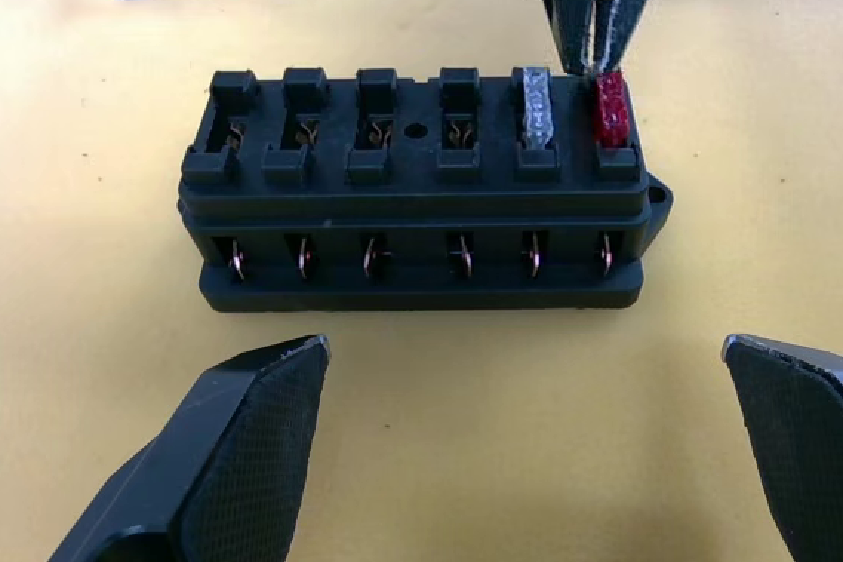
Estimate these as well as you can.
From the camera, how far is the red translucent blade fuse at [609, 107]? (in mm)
117mm.
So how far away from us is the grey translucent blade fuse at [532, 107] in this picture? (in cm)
Around 11.9cm.
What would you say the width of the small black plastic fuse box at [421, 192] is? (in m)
About 0.051m, judging by the image.
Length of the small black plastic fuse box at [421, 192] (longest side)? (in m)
About 0.103m.
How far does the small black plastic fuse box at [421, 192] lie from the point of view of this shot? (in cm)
I'd say 11.4cm.
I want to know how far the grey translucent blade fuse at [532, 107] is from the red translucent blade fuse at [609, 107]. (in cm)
Close to 1.6cm.
